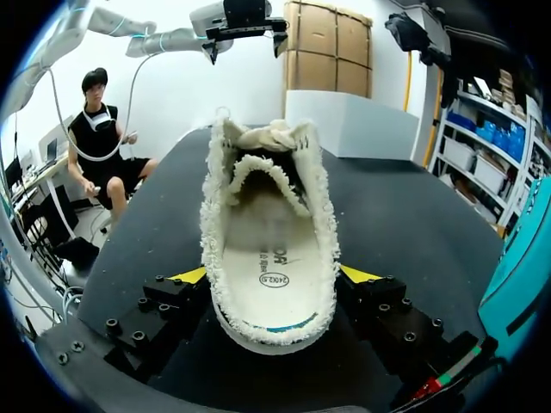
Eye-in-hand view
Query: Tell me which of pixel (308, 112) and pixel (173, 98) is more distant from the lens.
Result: pixel (173, 98)
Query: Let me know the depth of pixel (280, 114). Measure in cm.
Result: ~136.8 cm
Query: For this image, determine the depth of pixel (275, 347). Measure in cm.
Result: ~6.5 cm
